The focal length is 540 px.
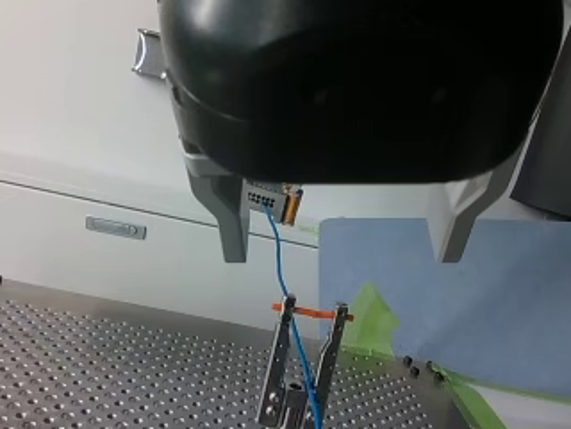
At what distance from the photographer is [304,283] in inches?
43.28

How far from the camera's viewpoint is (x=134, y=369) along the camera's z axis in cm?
49.9

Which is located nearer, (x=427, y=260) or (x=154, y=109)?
(x=427, y=260)

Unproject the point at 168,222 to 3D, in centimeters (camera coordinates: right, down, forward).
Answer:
(-23.3, 1.6, 108.7)

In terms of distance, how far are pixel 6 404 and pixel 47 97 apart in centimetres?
101.4

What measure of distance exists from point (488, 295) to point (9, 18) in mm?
1170

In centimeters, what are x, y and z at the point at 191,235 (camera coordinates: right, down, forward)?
(-18.8, 4.1, 109.0)

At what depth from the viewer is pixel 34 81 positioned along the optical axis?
1262mm

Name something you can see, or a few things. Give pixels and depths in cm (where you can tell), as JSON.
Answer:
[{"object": "forked post", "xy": [275, 376], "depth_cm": 25.3}, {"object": "orange band", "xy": [313, 313]}, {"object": "blue mat", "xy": [520, 302], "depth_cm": 93.0}]

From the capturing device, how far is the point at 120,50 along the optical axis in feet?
4.164

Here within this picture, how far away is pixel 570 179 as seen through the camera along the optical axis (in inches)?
45.65

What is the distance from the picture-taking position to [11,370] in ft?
1.481

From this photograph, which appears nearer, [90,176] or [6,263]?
[6,263]

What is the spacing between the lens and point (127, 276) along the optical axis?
109.7 centimetres

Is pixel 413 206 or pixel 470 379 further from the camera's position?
pixel 413 206

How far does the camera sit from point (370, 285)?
674mm

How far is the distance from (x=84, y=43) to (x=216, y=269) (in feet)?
2.010

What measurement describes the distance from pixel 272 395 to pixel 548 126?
3.870 ft
